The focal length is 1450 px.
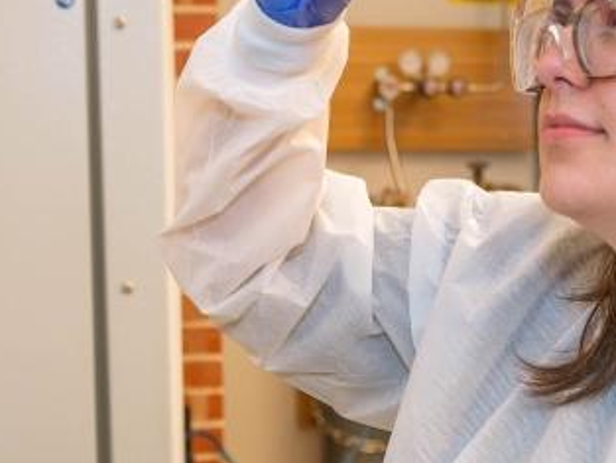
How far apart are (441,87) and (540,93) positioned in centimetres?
174

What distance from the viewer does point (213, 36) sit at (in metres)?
1.19

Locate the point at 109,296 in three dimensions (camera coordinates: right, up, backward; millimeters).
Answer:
(-206, -69, -1595)

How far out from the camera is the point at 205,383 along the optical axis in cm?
264

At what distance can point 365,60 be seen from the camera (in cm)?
293

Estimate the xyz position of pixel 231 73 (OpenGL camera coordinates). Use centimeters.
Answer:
(-6, 12, -117)

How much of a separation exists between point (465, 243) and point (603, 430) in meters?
0.22

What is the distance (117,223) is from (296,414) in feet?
4.78

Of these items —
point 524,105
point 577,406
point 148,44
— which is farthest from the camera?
point 524,105

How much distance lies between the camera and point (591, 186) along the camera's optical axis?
1.05m

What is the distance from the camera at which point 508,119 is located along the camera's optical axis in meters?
2.93

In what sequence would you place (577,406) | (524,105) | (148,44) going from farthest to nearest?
(524,105), (148,44), (577,406)

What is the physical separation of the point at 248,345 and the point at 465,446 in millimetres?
229

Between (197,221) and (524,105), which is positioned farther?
(524,105)

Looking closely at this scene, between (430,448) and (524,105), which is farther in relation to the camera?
(524,105)

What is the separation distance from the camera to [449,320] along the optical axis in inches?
47.4

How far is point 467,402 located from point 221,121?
302mm

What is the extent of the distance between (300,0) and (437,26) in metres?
1.85

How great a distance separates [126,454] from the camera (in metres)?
1.61

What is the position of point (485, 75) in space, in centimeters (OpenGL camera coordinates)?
(36, 32, -294)

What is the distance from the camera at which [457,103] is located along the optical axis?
9.60 feet

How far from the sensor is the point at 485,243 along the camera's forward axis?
1.25 m

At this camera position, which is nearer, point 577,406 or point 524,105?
point 577,406
